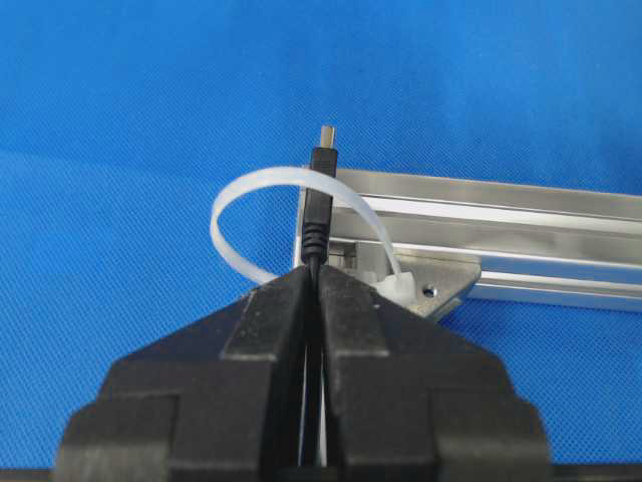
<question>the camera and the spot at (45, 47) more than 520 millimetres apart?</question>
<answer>no</answer>
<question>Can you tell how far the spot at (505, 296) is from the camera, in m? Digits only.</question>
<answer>0.216</answer>
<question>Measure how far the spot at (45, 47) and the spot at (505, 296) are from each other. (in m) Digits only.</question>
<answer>0.210</answer>
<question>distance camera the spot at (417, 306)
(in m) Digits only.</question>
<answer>0.189</answer>
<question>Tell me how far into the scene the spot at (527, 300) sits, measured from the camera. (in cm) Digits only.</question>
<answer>21.8</answer>
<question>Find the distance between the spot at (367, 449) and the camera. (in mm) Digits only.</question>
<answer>78</answer>
